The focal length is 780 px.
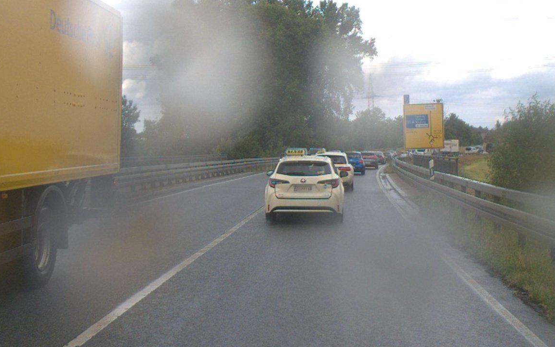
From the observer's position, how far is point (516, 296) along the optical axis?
8.43m

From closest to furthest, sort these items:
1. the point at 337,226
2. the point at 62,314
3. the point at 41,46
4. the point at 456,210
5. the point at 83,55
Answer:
the point at 62,314, the point at 41,46, the point at 83,55, the point at 337,226, the point at 456,210

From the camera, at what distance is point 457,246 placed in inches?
515

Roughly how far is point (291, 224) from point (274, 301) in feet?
28.9

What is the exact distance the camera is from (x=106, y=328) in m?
6.85

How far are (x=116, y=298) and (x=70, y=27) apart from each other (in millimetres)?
3059

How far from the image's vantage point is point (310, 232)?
15407 mm

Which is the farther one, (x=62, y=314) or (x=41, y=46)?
(x=41, y=46)

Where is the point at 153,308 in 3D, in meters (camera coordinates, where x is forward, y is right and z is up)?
(7.84, -1.22, -1.27)

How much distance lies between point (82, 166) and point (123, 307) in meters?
2.58

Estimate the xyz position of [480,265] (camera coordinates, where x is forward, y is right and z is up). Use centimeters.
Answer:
(1103, 291, -125)

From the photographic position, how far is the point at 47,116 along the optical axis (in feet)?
27.8

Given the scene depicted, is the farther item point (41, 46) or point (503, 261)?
point (503, 261)

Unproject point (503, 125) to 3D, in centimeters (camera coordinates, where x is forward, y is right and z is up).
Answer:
(2015, 596, 120)

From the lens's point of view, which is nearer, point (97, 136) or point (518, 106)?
point (97, 136)

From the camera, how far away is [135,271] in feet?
33.5

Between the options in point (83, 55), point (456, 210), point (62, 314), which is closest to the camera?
point (62, 314)

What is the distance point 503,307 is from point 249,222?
9.77 m

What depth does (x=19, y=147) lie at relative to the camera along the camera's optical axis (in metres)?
7.83

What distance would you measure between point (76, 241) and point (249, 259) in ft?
8.35

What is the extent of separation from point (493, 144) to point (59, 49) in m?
15.6

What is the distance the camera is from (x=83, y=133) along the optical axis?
9639 millimetres

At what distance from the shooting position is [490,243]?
12.3 meters
